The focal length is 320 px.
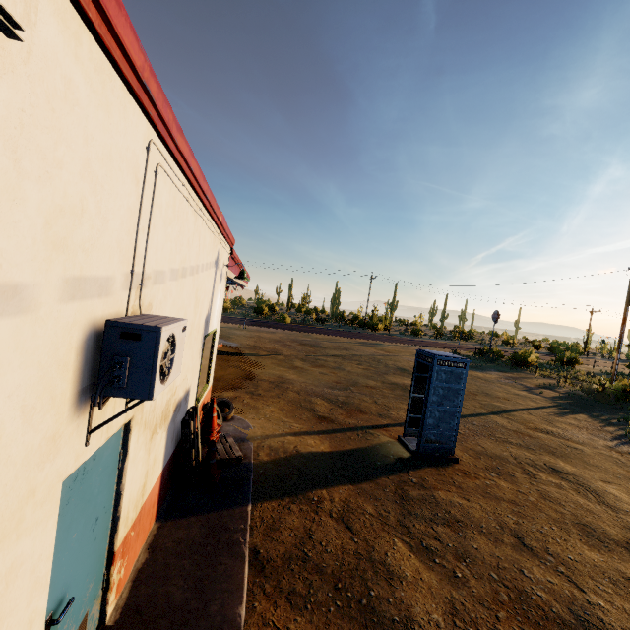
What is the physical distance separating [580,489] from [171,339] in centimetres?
1011

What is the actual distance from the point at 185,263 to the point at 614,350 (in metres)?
84.3

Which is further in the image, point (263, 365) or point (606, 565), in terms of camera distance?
point (263, 365)

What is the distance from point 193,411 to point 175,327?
3947 millimetres

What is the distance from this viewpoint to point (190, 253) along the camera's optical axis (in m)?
4.49

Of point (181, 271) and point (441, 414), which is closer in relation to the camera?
point (181, 271)

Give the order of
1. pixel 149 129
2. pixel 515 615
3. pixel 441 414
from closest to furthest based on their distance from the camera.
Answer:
pixel 149 129 → pixel 515 615 → pixel 441 414

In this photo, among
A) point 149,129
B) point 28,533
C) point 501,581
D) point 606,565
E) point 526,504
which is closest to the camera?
point 28,533

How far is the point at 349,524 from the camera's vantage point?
530cm

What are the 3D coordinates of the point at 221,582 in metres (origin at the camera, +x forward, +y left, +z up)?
(3.88, 1.15, -3.30)

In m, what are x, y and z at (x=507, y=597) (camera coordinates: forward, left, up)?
(4.31, -2.63, -3.86)

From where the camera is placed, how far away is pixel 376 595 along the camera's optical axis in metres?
4.04

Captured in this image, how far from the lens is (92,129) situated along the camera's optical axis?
5.90 feet

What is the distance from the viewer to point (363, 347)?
26.7 meters

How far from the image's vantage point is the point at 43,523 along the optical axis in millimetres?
1880

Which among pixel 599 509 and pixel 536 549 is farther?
pixel 599 509

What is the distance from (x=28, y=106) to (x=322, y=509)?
6181 mm

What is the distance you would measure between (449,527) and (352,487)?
6.01 feet

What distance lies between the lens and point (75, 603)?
2.61 metres

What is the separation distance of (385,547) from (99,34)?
21.0ft

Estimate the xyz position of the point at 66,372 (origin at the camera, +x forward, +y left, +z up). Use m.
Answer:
(1.89, 1.49, -0.35)

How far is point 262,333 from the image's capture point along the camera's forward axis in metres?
27.2

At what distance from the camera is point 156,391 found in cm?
230
